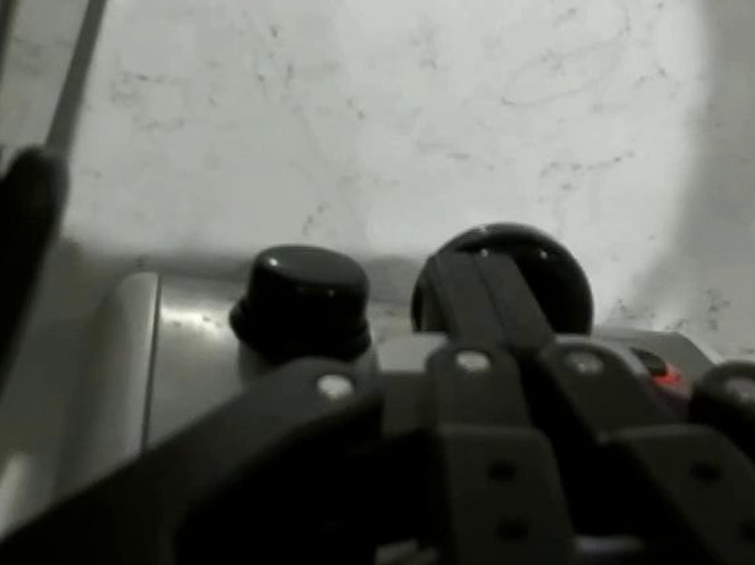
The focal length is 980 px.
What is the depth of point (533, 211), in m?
0.255
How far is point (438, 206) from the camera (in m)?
0.253
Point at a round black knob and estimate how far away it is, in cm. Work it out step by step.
Position in the image: (297, 317)
Endpoints: (236, 306), (367, 300)
Size in pixels = √((367 - 236)² + (306 - 300)²) = 131 px
Physical size ≈ 2.7 cm
Distance = focal length · physical size / size in pixels = 980 · 2.7 / 131 = 20.2 cm
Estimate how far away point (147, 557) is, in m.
0.092
